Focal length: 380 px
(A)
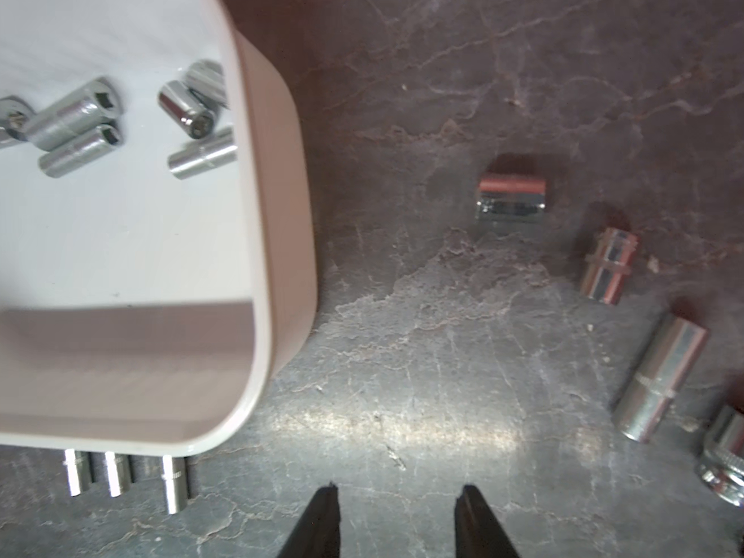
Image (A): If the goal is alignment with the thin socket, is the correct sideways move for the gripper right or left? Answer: left
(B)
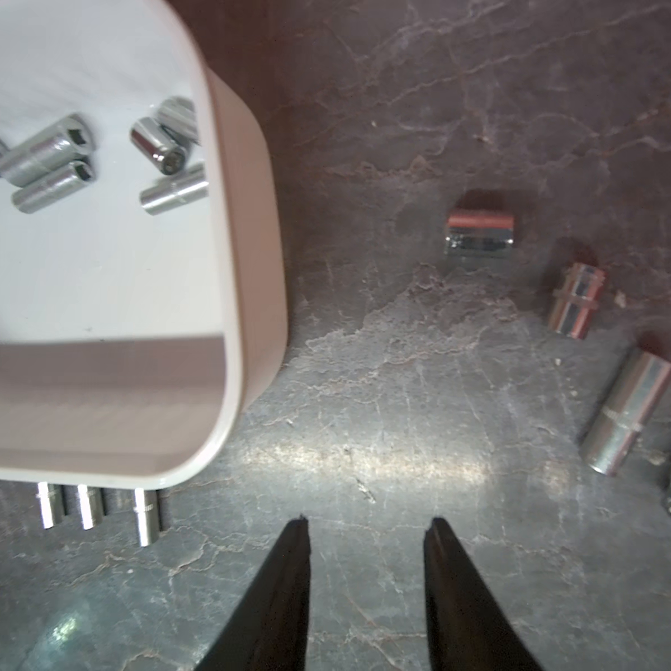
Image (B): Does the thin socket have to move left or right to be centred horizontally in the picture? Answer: right
